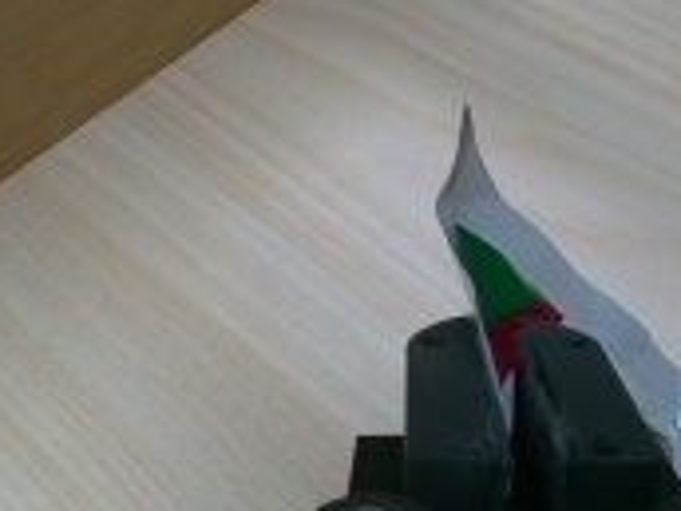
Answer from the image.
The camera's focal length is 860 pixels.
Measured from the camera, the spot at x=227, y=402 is 15.6 cm away.
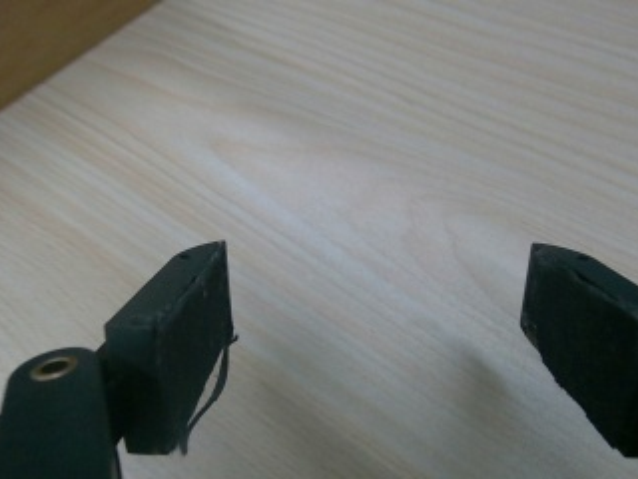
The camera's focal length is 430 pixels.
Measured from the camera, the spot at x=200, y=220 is 14.4 cm away.
